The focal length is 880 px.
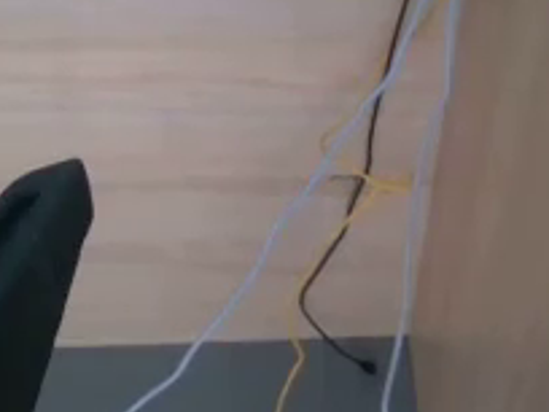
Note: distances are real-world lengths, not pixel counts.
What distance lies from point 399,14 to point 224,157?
0.28m

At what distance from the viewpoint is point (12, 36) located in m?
0.96

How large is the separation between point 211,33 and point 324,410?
57.5 cm

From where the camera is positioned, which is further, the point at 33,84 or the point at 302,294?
the point at 302,294

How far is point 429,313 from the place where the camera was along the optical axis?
1.11 meters

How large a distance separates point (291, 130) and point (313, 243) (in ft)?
0.65

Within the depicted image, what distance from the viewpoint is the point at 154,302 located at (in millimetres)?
1283

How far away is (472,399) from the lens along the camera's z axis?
0.87m

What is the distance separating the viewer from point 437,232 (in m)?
1.05

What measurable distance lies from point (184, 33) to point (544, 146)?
46.6 centimetres

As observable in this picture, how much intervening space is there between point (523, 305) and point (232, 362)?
2.316ft

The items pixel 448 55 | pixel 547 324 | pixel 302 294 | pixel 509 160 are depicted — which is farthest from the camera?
pixel 302 294

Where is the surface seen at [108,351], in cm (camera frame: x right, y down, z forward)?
(-23.4, 21.4, 134.2)

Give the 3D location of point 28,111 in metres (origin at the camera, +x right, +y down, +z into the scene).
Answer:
(-0.267, -0.103, 1.036)

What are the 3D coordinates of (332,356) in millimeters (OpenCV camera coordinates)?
(91, 223, 1311)

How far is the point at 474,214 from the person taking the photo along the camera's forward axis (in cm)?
84.0

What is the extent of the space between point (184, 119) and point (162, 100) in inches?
1.36

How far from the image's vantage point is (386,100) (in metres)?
1.01

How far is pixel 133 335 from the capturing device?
133.7 centimetres

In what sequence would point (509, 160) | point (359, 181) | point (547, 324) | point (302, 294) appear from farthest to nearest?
point (302, 294) > point (359, 181) > point (509, 160) > point (547, 324)

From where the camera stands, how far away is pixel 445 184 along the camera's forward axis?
0.98m

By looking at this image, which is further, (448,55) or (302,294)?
(302,294)
